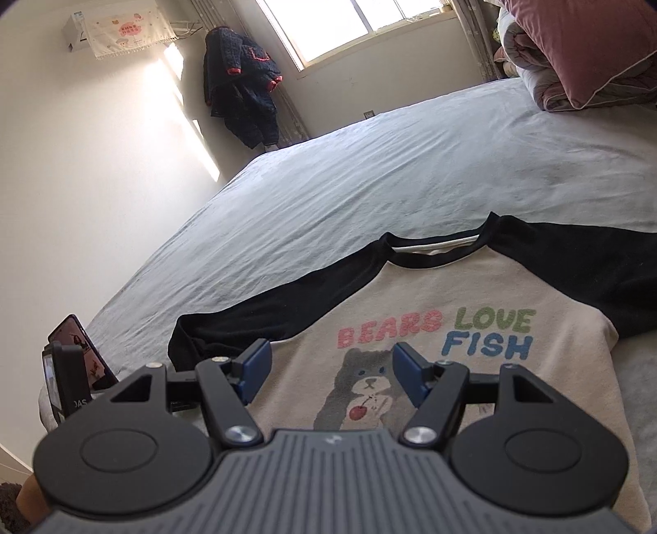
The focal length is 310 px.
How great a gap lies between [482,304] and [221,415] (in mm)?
265

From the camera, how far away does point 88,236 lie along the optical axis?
1.374 m

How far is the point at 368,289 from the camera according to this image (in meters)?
0.364

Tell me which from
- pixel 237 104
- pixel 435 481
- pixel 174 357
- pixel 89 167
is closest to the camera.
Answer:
pixel 435 481

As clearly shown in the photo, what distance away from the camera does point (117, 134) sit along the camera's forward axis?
1523mm

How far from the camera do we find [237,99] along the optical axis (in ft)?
6.668

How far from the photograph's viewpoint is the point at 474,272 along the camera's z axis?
0.299 m

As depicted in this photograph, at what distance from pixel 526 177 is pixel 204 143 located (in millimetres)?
2367

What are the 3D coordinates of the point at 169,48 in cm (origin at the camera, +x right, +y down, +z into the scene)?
(-137.7, -191.1, 180.4)

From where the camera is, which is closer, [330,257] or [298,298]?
[298,298]

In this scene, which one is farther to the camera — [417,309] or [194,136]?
[194,136]

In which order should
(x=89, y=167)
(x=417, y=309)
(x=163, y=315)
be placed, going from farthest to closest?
(x=89, y=167) → (x=163, y=315) → (x=417, y=309)

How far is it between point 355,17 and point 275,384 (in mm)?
2616

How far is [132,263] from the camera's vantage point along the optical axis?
63.21 inches

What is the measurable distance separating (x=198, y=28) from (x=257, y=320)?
2.917 meters

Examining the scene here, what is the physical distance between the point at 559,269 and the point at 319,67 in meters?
2.523

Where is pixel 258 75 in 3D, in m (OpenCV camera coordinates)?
(-0.572, -1.549, 1.996)

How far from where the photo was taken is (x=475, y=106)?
790 mm

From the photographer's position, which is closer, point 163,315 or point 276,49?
point 163,315

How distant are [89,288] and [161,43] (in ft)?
6.555

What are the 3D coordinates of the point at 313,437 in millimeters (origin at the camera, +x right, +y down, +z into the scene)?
(-3, 34, 57)

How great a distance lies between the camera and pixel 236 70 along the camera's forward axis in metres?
1.905

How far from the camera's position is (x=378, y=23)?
1.782 m
